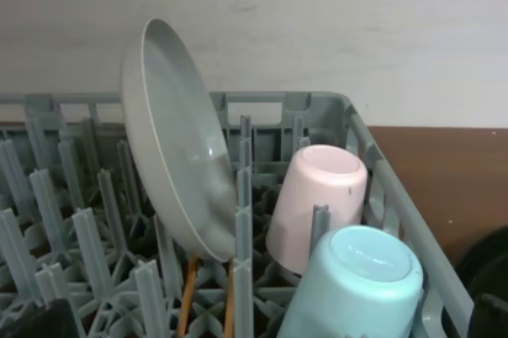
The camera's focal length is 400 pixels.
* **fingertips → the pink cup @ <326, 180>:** 0.191 metres
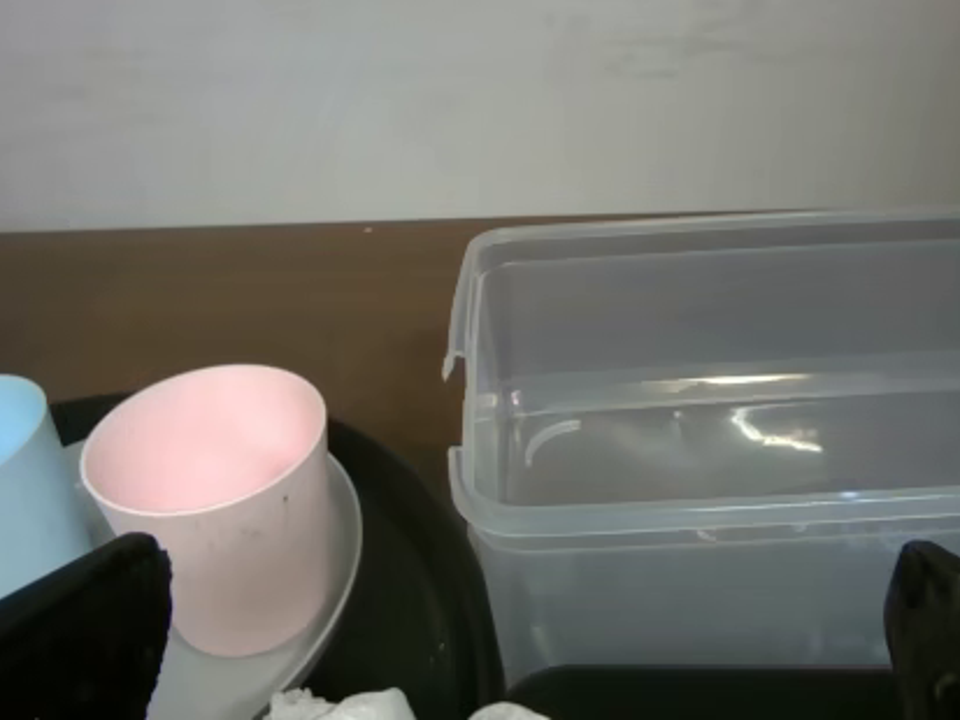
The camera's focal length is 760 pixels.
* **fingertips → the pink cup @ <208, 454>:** 0.226 metres
